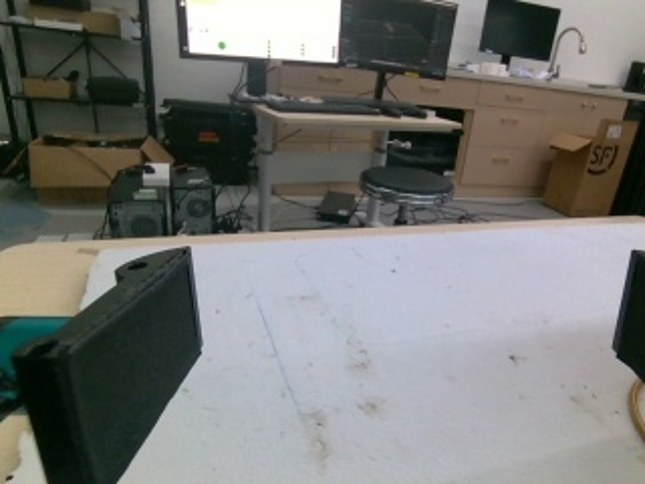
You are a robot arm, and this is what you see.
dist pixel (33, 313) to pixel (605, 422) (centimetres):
43
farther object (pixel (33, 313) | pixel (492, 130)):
pixel (492, 130)
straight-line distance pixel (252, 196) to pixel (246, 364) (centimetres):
238
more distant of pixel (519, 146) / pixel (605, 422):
pixel (519, 146)
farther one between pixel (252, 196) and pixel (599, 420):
pixel (252, 196)
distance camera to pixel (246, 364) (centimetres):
30
